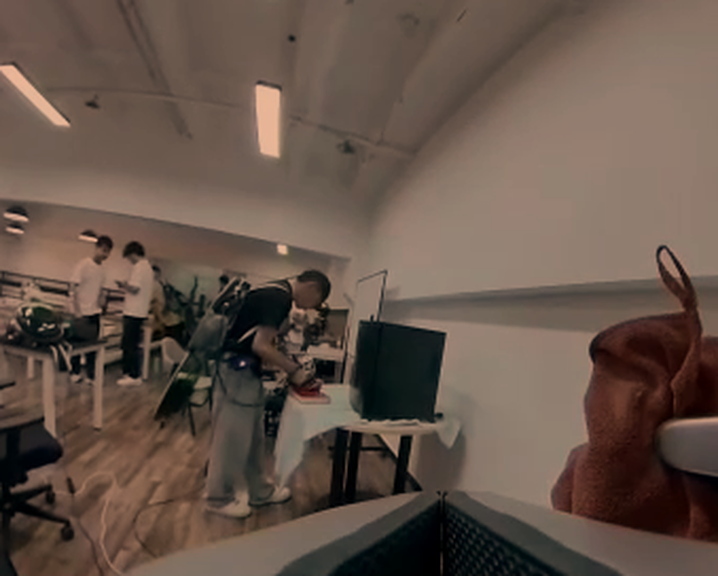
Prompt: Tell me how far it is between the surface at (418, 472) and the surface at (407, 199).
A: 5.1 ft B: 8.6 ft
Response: B

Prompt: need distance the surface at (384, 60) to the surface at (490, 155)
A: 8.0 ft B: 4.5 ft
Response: B

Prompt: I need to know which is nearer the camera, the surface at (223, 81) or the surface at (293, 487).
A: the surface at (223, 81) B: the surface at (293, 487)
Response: B

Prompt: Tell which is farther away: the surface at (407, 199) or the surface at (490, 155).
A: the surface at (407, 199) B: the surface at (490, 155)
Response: A

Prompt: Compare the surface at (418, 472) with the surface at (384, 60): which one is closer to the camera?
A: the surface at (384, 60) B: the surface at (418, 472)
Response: B

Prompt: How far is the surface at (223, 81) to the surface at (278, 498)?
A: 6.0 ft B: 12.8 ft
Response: B

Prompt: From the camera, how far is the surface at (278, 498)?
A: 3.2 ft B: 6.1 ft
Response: B

